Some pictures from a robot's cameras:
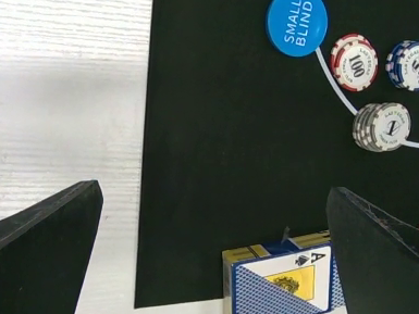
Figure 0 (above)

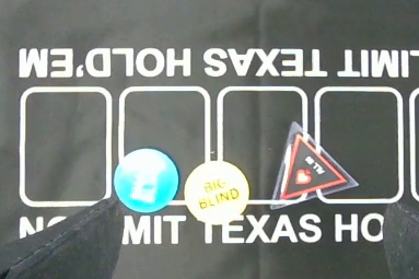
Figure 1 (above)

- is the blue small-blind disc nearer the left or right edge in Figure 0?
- right
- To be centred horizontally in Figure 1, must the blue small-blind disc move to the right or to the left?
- right
